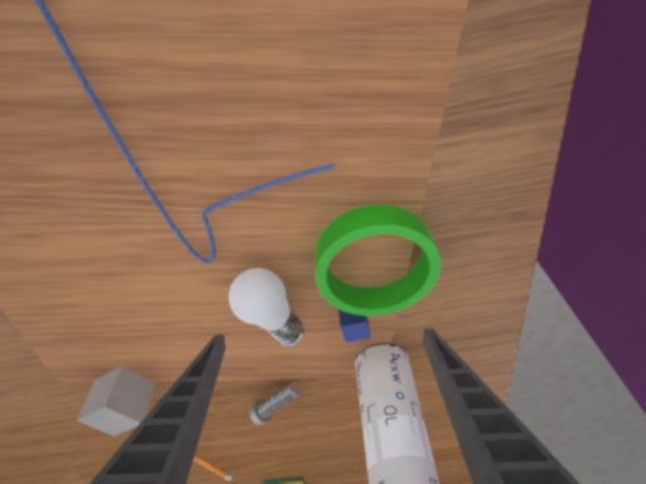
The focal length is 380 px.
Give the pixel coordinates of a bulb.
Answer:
(265, 305)

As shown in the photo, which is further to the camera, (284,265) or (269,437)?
(269,437)

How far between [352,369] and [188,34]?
331 mm

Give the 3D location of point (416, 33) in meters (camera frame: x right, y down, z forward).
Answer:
(0.050, -0.110, 0.200)

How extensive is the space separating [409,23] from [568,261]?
800mm

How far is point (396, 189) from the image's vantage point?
26.1 centimetres

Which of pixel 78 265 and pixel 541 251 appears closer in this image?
pixel 78 265

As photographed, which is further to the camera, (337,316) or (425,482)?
(337,316)

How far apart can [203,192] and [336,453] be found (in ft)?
1.433

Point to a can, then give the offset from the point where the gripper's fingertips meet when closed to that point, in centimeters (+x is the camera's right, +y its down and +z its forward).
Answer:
(393,419), offset (5.6, 10.4, 15.1)

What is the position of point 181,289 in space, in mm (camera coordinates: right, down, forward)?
(-117, 39, 314)

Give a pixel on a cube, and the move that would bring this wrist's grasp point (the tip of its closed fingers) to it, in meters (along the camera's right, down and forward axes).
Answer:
[353, 327], offset (0.025, 0.031, 0.159)

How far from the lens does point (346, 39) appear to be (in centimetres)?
20.1

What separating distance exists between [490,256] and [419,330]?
0.102 metres

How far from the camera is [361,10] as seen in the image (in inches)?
7.59

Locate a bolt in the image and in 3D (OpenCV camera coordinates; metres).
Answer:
[271,405], at (-0.054, 0.173, 0.403)

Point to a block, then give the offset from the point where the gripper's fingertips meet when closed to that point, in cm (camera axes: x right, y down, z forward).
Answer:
(116,401), offset (-19.4, 11.0, 19.9)

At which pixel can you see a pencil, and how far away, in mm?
[212,468], 532 mm

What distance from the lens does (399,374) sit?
0.341 metres

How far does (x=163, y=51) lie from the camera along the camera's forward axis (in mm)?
201

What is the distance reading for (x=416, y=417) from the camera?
1.035 feet

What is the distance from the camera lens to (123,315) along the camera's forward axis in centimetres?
33.1

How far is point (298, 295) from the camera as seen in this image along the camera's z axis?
324mm
